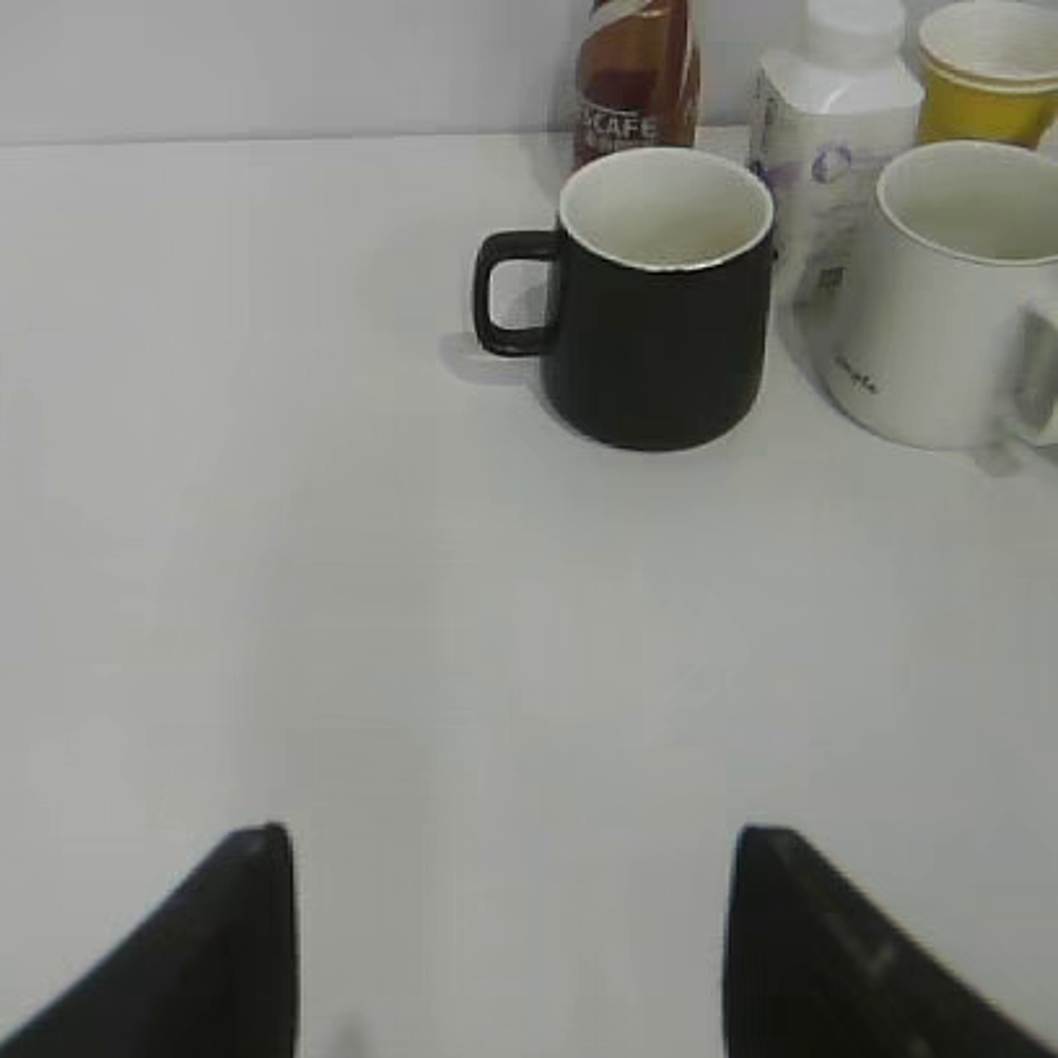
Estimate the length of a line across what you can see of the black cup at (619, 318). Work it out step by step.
Physical size ≈ 11.7 cm
Edge pixels: (610, 447), (632, 149)
Size in the image = √((632 − 610)² + (447 − 149)²) = 299 px
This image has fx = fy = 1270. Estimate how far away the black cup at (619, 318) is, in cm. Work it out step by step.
Depth = focal length × physical size / size in the image = 1270 × 11.7 / 299 = 49.7 cm
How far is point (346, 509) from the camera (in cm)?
48.4
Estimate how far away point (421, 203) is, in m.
0.632
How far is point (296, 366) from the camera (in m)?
0.545
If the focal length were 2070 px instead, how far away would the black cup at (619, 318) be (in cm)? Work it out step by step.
Depth = focal length × physical size / size in the image = 2070 × 11.7 / 299 = 81.0 cm
